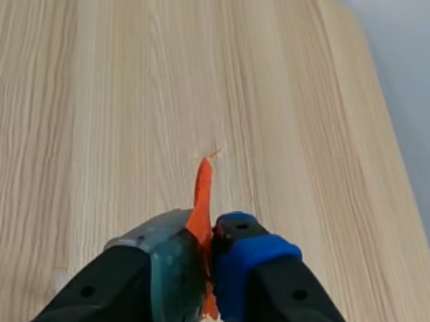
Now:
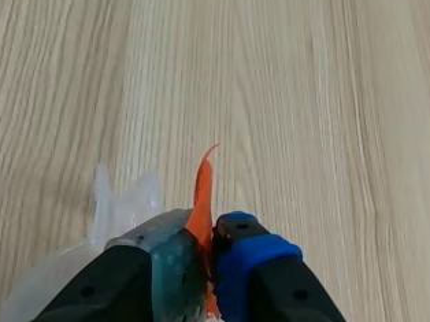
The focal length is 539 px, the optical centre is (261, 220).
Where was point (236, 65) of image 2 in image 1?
[156, 173]
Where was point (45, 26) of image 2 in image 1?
[7, 158]
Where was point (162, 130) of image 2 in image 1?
[102, 232]
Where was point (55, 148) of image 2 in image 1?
[21, 254]
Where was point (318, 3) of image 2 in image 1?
[220, 115]
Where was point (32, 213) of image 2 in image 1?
[7, 306]
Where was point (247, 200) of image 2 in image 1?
hidden
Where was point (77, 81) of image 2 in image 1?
[34, 200]
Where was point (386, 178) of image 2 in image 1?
hidden
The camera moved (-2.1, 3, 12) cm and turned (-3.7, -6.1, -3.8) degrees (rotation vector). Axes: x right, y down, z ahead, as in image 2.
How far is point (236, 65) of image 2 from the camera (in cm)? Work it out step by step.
Match in image 1: (156, 173)
Lens distortion: small
Without the rotation = (156, 173) rotated by (3.7, 6.1, 3.8) degrees = (218, 134)
Disparity in y = 134 - 65 = 69 px
Pixels from centre = 134 - 220 = -86 px
Depth = (focal length * move down - pixels from centre * move ahead) / disparity = (539 * 3 - (-86) * 12) / 69 = (1617 - (-1032)) / 69 = 2649 / 69 = 38.4 cm
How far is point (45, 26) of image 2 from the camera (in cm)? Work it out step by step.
Match in image 1: (7, 158)
Lens distortion: small
Without the rotation = (7, 158) rotated by (3.7, 6.1, 3.8) degrees = (77, 111)
Disparity in y = 111 - 26 = 85 px
Pixels from centre = 111 - 220 = -109 px
Depth = (focal length * move down - pixels from centre * move ahead) / disparity = (539 * 3 - (-109) * 12) / 85 = (1617 - (-1308)) / 85 = 2925 / 85 = 34.4 cm
